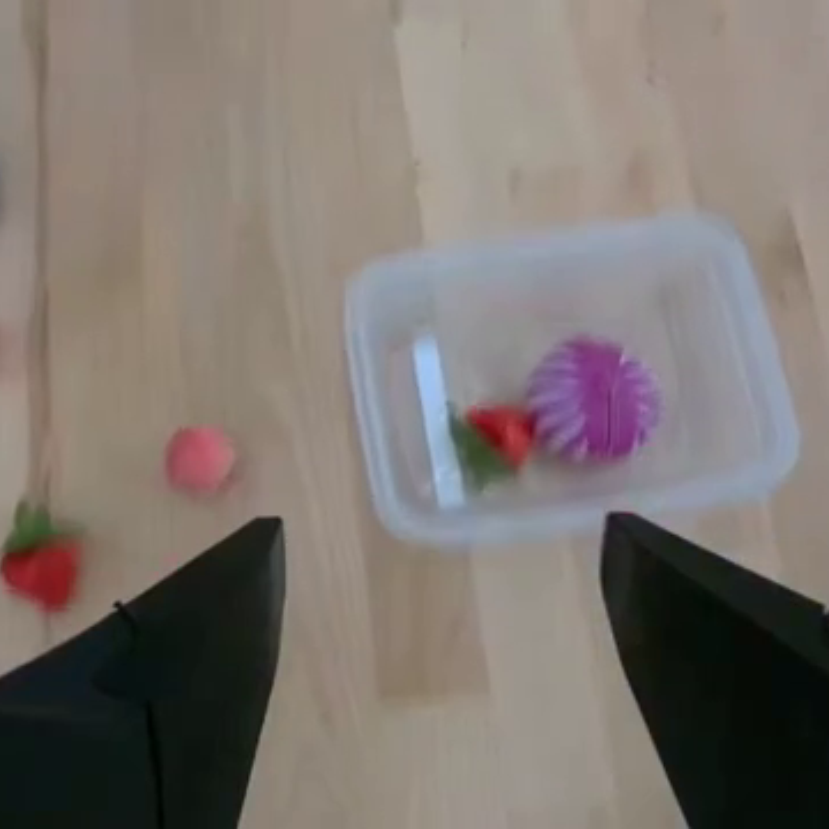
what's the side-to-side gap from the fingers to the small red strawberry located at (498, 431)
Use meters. right by 0.044 meters
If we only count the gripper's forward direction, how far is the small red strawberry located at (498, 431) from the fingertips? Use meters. 0.200 meters
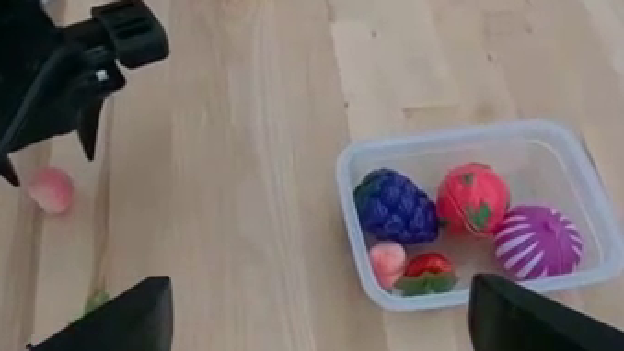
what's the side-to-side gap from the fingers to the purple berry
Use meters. right by 0.079 meters
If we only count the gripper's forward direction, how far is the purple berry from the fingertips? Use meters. 0.274 meters
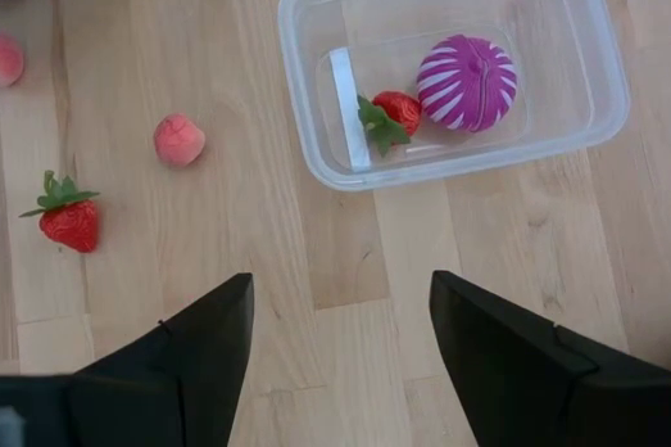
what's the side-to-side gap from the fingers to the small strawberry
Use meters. right by 0.043 meters
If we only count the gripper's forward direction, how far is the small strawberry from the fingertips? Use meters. 0.150 meters
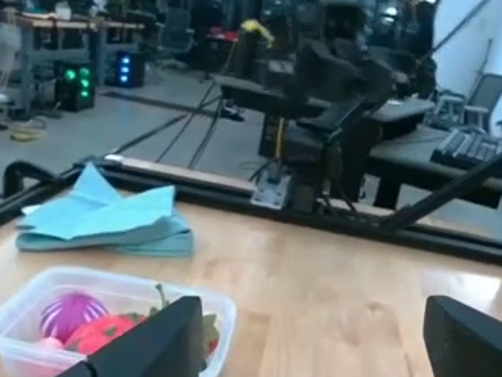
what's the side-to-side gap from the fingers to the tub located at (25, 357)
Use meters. left by 0.183 meters
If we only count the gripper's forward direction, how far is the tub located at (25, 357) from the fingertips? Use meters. 0.195 meters
